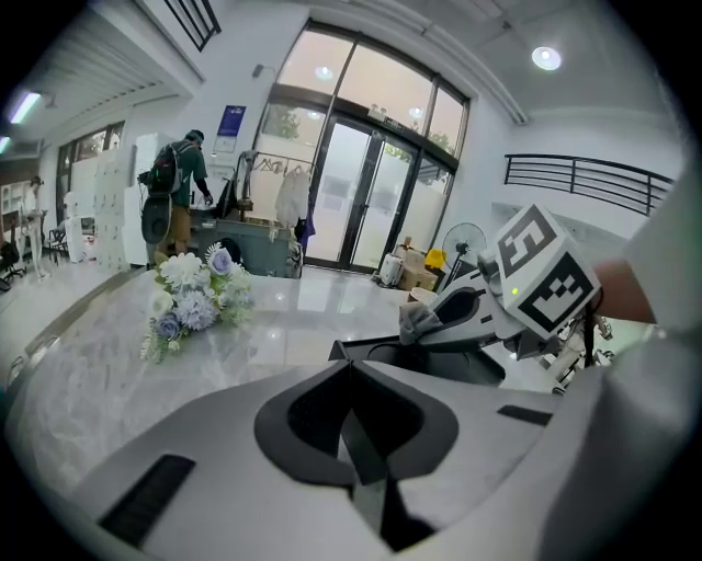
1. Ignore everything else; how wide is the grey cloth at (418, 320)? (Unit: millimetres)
45
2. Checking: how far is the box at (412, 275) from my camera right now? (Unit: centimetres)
248.7
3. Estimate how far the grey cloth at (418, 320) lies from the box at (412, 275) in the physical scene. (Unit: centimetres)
246.3
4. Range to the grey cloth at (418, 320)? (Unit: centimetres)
19.1
